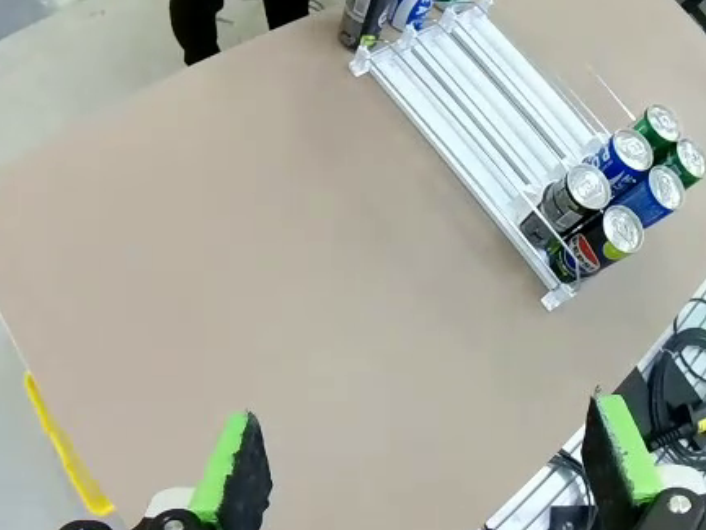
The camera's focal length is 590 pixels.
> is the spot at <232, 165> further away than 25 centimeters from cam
Yes
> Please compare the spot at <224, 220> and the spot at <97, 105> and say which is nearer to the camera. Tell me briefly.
Should be the spot at <224, 220>.
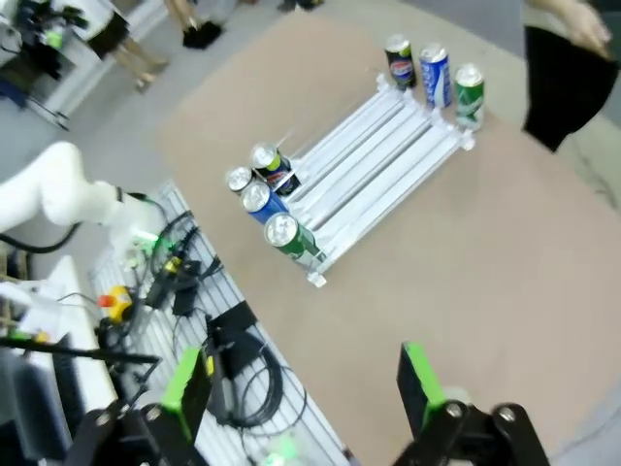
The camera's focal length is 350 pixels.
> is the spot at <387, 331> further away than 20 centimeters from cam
Yes
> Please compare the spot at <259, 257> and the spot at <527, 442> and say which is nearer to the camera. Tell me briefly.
Should be the spot at <527, 442>.
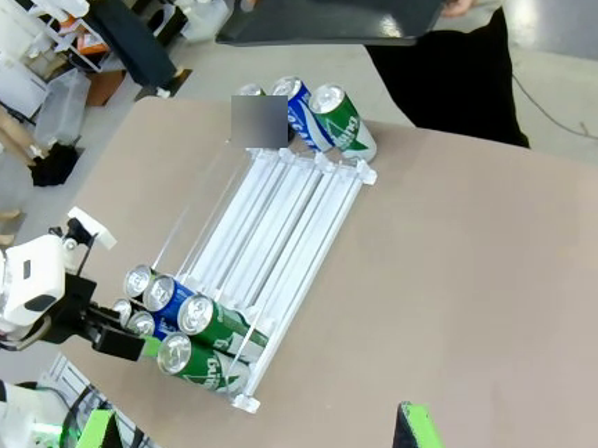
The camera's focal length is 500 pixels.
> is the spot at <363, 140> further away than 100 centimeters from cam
No
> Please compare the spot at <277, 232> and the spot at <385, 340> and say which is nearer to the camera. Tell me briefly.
Should be the spot at <385, 340>.
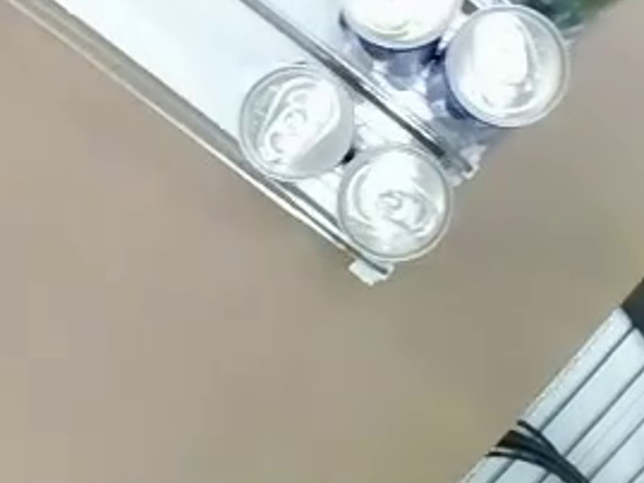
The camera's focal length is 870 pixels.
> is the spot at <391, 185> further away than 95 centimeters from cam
No
